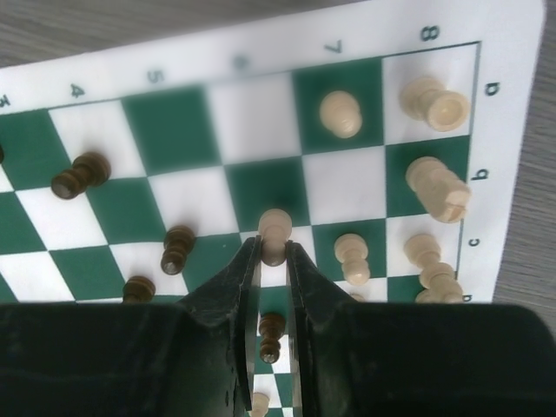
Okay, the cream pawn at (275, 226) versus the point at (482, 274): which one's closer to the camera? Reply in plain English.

Looking at the cream pawn at (275, 226) and the point at (482, 274), what sits nearer the lens is the cream pawn at (275, 226).

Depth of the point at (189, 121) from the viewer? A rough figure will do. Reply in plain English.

Looking through the camera, the point at (189, 121) is about 15 centimeters away.

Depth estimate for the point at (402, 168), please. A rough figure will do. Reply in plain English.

The point at (402, 168) lies at roughly 16 centimeters from the camera.

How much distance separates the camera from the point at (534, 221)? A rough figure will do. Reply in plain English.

From the viewpoint of this photo, the point at (534, 221) is 16 centimeters away.

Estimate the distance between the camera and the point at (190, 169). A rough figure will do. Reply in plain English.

From the viewpoint of this photo, the point at (190, 169) is 16 centimeters away.

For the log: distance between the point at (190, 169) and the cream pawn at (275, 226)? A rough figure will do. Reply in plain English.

The segment joining the point at (190, 169) and the cream pawn at (275, 226) has a length of 5 centimeters.

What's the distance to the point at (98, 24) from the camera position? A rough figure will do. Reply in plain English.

The camera is separated from the point at (98, 24) by 14 centimeters.

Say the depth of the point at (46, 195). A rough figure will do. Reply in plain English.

From the viewpoint of this photo, the point at (46, 195) is 17 centimeters away.

